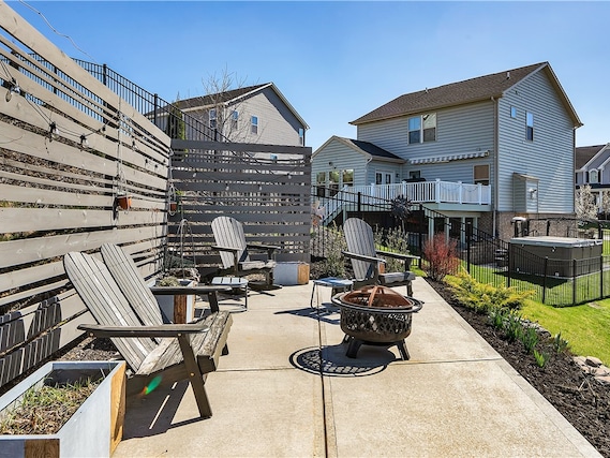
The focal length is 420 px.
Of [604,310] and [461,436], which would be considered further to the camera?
[604,310]

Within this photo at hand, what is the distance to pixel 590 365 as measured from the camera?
13.7 ft

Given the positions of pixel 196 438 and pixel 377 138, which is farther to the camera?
pixel 377 138

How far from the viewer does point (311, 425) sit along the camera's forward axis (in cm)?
264

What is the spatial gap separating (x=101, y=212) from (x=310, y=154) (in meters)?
4.84

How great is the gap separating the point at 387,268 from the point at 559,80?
17.5 m

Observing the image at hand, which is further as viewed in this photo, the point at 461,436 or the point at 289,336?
the point at 289,336

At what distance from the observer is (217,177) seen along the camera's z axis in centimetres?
766

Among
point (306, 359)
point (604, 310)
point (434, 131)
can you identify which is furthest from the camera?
point (434, 131)

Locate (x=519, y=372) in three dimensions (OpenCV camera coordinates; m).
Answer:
(1.80, 1.21, 3.51)

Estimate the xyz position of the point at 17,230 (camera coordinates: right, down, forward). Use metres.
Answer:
(-1.80, 0.01, 2.61)

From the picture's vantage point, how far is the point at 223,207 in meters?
7.68

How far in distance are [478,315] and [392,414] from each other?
304 centimetres

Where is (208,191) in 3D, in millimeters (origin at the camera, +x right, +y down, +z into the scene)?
(-1758, -683, 7619)

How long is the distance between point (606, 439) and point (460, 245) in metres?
12.7

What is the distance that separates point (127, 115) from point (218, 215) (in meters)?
3.00

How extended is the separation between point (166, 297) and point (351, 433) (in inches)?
107

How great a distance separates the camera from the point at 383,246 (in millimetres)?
9682

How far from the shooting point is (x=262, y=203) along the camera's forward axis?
317 inches

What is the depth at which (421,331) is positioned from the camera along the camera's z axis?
4607 millimetres

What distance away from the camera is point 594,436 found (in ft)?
8.54

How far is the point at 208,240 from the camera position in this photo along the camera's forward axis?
301 inches

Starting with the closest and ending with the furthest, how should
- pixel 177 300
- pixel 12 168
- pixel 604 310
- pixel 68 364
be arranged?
1. pixel 68 364
2. pixel 12 168
3. pixel 177 300
4. pixel 604 310
